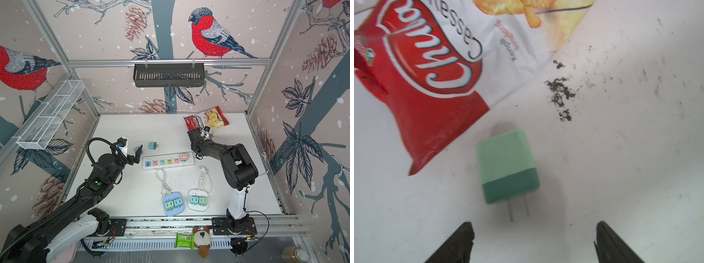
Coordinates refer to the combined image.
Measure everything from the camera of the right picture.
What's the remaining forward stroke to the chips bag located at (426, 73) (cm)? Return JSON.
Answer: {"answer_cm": 8.4}
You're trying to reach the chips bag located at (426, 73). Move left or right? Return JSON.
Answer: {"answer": "left"}
